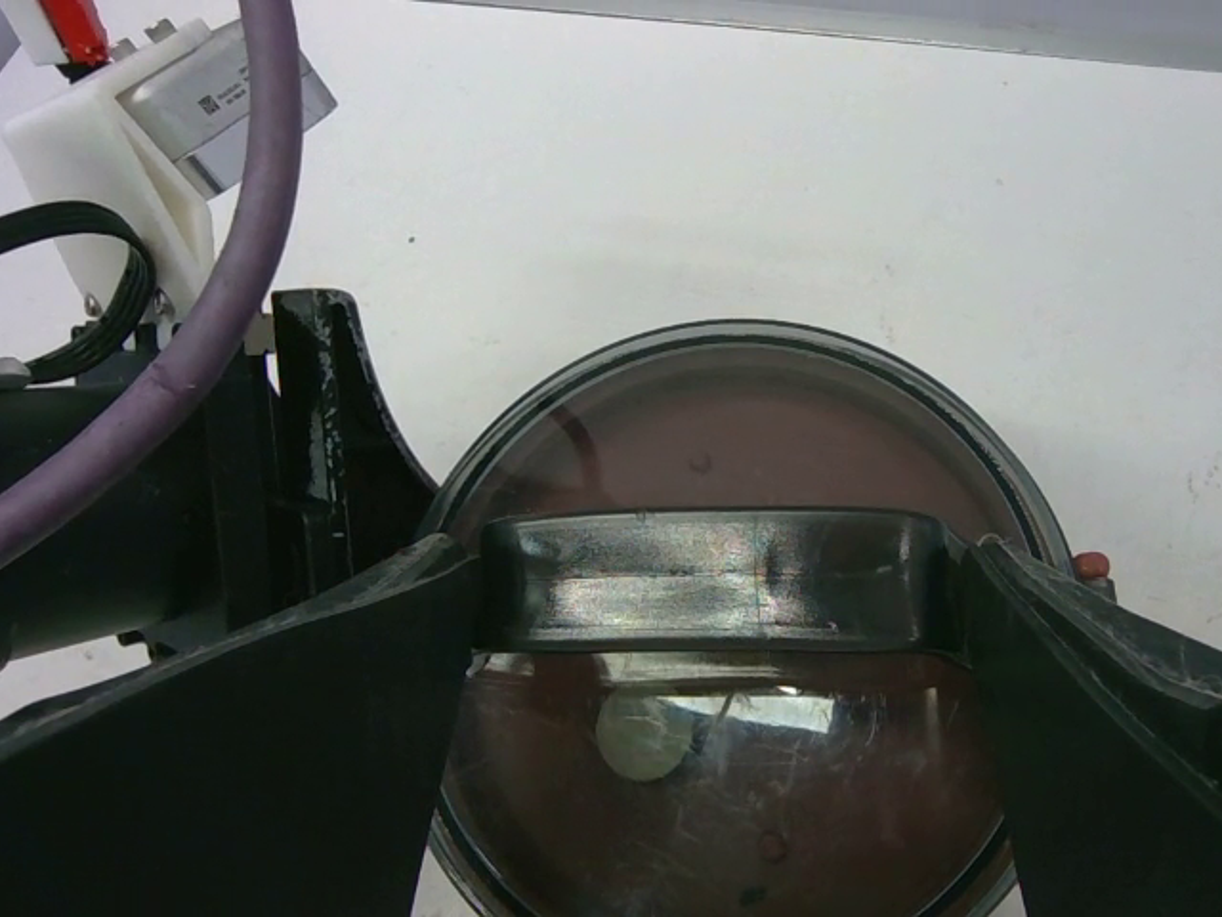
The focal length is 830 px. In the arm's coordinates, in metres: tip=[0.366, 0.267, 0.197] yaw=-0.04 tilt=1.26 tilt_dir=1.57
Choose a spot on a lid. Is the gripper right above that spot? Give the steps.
Lid: pixel (676, 782)
Spot straight below the gripper: (717, 559)
Error right in the picture ~ -0.011 m
Error up in the picture ~ -0.037 m
Picture right, in the arm's axes = (cos(yaw), sin(yaw)) = (cos(-0.04), sin(-0.04)) = (0.999, -0.040)
Picture up, in the arm's axes = (-sin(yaw), cos(yaw)) = (0.040, 0.999)
Move = error right * picture right + error up * picture up = -0.011 * (0.999, -0.040) + (-0.037) * (0.040, 0.999) = (-0.012, -0.037) m
Target = tip + move = (0.366, 0.267) + (-0.012, -0.037) = (0.354, 0.230) m
Length of the move = sqrt((-0.012)**2 + (-0.037)**2) = 0.039 m
Lined up (within 0.02 m)? 0.039 >= 0.02, so no
